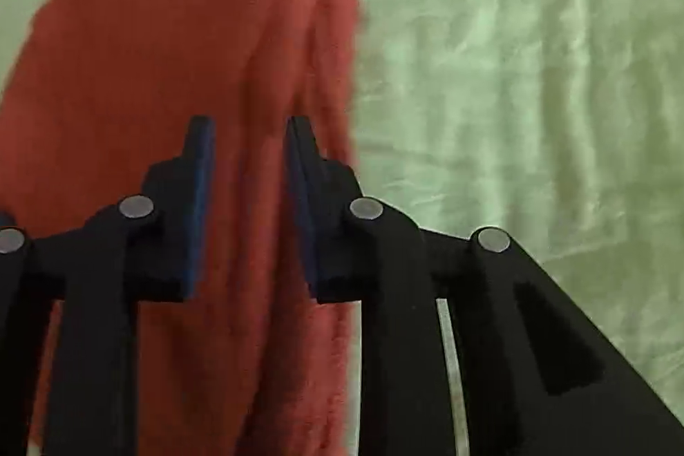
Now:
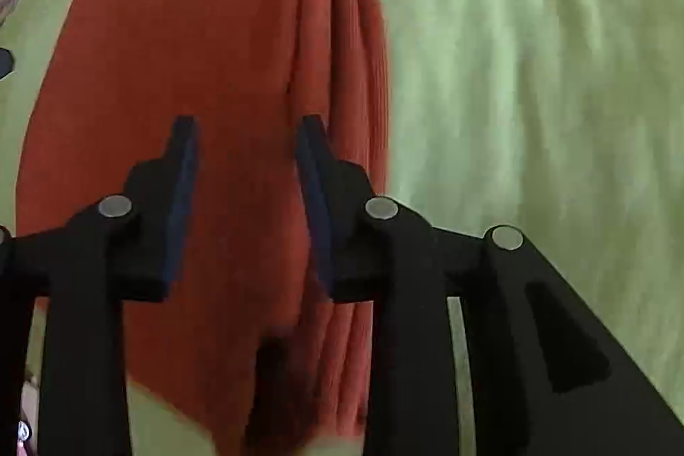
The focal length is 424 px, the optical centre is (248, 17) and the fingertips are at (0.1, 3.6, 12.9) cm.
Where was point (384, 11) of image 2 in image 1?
[362, 160]
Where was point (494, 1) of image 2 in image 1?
[485, 156]
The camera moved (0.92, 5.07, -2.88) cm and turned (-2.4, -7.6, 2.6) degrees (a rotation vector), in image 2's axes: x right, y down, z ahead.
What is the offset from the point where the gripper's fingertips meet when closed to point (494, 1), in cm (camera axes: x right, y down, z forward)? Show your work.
Same point in image 1: (485, 156)
Lens distortion: too large to triangulate
Depth by eye ~ 15.7 cm
Right of the camera ~ 10.4 cm
Down from the camera ~ -0.7 cm
From the fingertips = (right, down, depth) - fingertips = (10.4, -0.7, 15.7) - (0.1, 3.6, 12.9) = (10.3, -4.3, 2.8) cm
Would the fingertips close on that exact spot? no
